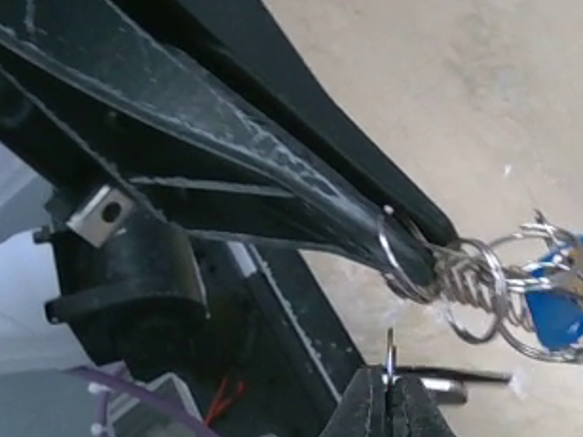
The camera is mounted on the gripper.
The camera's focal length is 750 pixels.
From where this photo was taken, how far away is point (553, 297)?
0.150 m or so.
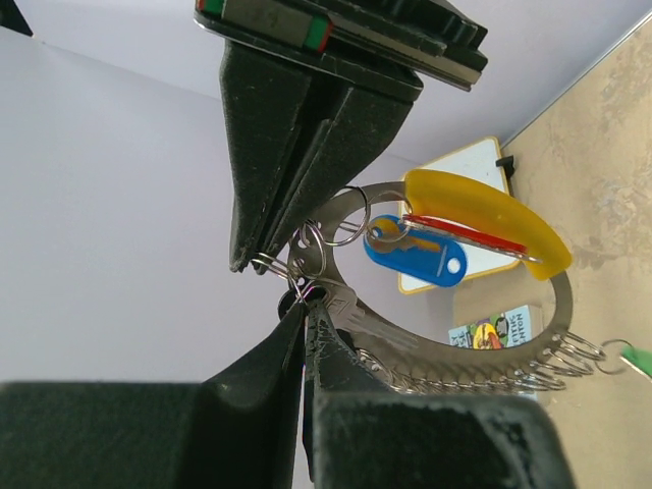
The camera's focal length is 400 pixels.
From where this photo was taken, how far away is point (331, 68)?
0.098 m or so.
